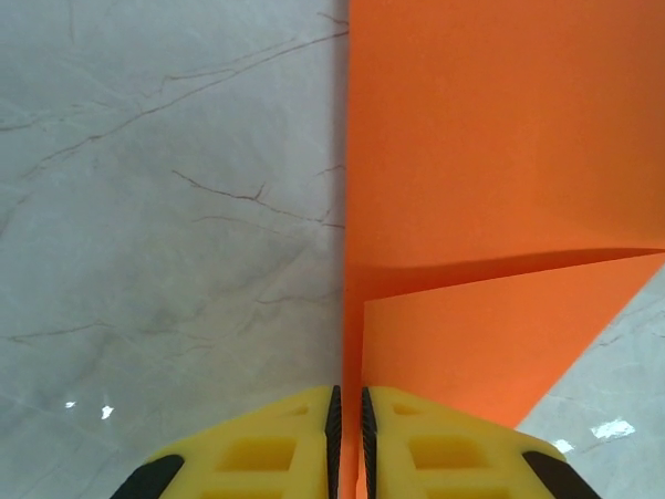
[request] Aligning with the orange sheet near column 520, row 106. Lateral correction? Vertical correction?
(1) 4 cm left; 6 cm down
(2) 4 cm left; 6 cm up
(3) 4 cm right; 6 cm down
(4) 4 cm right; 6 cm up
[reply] 4
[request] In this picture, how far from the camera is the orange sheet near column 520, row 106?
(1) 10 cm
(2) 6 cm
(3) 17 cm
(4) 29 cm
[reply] 1
